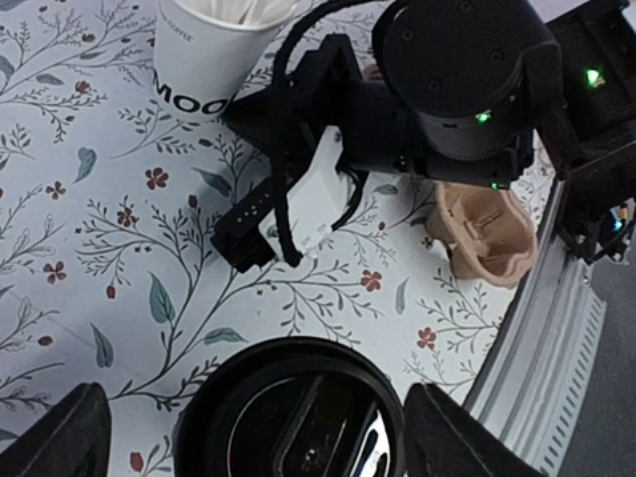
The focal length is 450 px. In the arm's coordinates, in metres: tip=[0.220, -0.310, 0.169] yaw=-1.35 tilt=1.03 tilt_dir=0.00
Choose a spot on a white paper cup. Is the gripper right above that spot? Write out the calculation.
White paper cup: at (201, 53)
Going straight down, the gripper lands at: (203, 414)
Offset right in the image ≈ -0.003 m
Offset up in the image ≈ 0.200 m
Image right, in the arm's axes = (cos(yaw), sin(yaw)) = (cos(-1.35), sin(-1.35)) = (0.219, -0.976)
Image up, in the arm's axes = (-sin(yaw), cos(yaw)) = (0.976, 0.219)
Move = offset right * image right + offset up * image up = -0.003 * (0.219, -0.976) + 0.200 * (0.976, 0.219) = (0.195, 0.047) m
New position = tip + move = (0.220, -0.310) + (0.195, 0.047) = (0.415, -0.263) m
Length of the move = sqrt(0.195^2 + 0.047^2) = 0.201 m
Lined up (within 0.02 m)? 0.201 >= 0.02, so no
